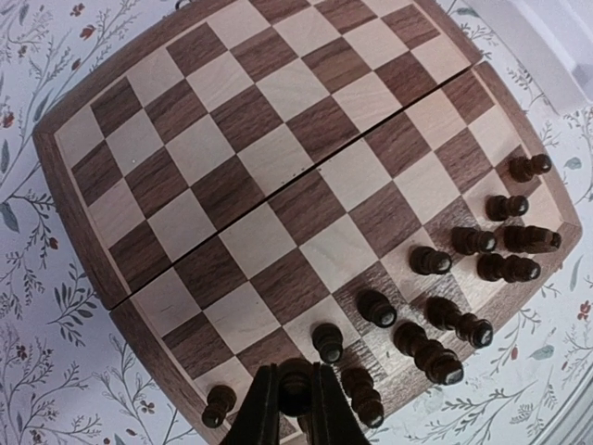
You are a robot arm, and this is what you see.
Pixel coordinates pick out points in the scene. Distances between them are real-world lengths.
Next, the distance between the spot at [414, 285] and the spot at [221, 128]. 0.134 m.
What is the depth value of the spot at [322, 294]? 0.158 m.
How far apart are the spot at [446, 149] and the spot at [159, 133] in real space, point to point? 0.162 m.
How far does the spot at [221, 128] lie from the point of view of this shot? 0.164 m.
What's the depth to the spot at [159, 133]? 0.164 m.
From where this photo was taken, how far away is the spot at [215, 41]? 0.168 m.
The spot at [264, 137] is how far from the camera? 0.163 m.
Camera-to-spot at [414, 285] range? 0.159 m.
